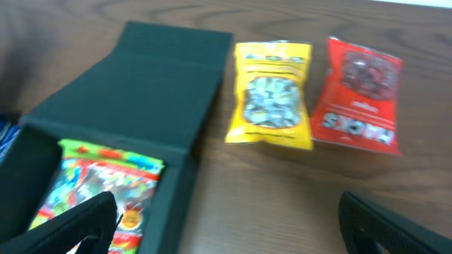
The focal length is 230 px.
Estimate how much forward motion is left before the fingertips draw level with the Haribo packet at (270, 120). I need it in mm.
Roughly 212 mm ahead of the tips.
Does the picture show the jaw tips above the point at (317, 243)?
Yes.
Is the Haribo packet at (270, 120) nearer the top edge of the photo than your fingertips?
Yes.
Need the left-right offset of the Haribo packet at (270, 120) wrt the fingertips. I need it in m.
It comes to 0.061 m right.
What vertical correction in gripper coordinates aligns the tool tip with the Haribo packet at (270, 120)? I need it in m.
It's 0.050 m down in the gripper's frame.
